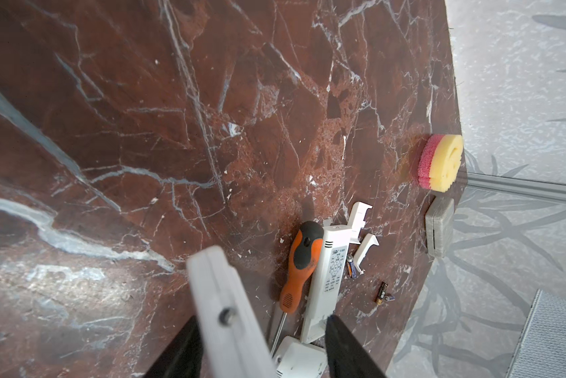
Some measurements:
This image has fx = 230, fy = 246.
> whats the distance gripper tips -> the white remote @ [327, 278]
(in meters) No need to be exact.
Around 0.22 m, I'd say.
